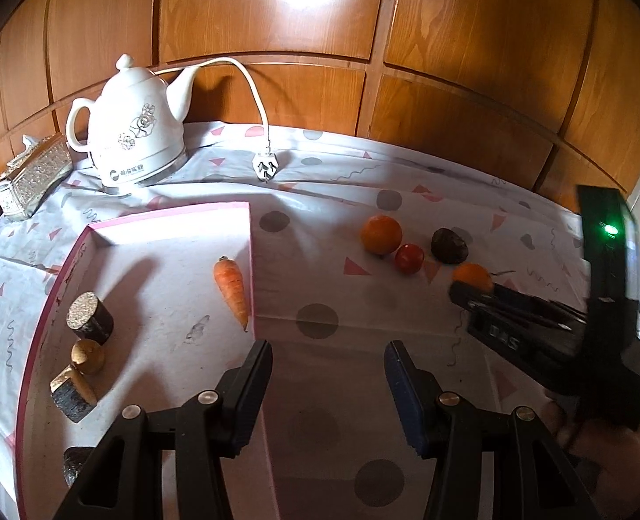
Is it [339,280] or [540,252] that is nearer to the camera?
[339,280]

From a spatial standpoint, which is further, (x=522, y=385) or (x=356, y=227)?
(x=356, y=227)

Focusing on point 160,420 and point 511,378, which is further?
point 511,378

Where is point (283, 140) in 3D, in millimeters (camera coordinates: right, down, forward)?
(-58, -189, 394)

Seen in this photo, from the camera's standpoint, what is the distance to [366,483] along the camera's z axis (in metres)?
0.113

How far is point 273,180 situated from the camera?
33.2cm

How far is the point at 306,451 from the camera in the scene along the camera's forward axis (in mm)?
125

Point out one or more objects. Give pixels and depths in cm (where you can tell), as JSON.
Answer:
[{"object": "pink tray", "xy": [251, 249]}, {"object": "worktop", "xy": [330, 188], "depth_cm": 31.0}]

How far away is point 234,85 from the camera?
0.362 m

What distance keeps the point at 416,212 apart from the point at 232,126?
1.010 feet

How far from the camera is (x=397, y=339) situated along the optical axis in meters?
0.189

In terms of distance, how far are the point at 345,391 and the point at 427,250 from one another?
0.177m

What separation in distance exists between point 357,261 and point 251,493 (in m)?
0.201

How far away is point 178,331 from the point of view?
0.552ft

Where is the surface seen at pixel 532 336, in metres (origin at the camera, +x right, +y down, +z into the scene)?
(0.099, 0.034, 0.094)

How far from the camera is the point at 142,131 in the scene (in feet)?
0.859

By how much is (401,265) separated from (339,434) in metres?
0.150

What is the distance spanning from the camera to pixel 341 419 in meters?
0.142
